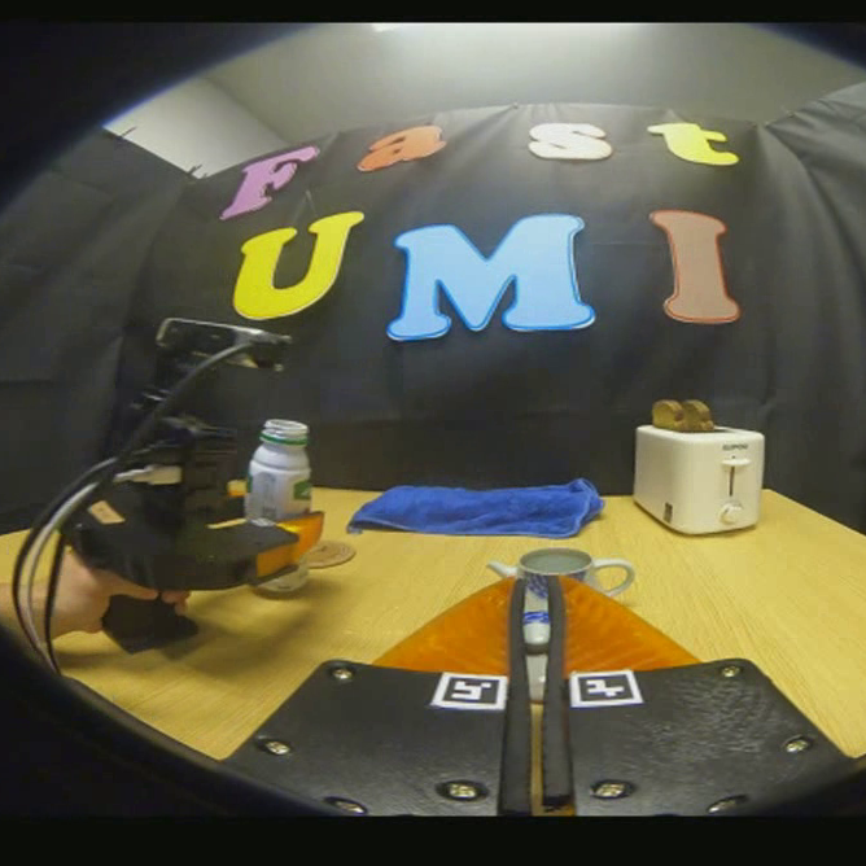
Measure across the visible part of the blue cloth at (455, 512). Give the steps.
Physical size ≈ 34.1 cm
Edges: (354, 516), (601, 507)
Size in pixels = √((601 - 354)² + (516 - 507)²) = 247 px
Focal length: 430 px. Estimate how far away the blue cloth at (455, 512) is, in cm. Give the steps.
Depth = focal length × physical size / size in pixels = 430 × 34.1 / 247 = 59.4 cm
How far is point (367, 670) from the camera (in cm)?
7.7
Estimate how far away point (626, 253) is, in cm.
62.8
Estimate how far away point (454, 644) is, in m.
0.097
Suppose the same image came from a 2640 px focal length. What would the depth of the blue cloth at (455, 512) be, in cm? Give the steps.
Depth = focal length × physical size / size in pixels = 2640 × 34.1 / 247 = 364.5 cm
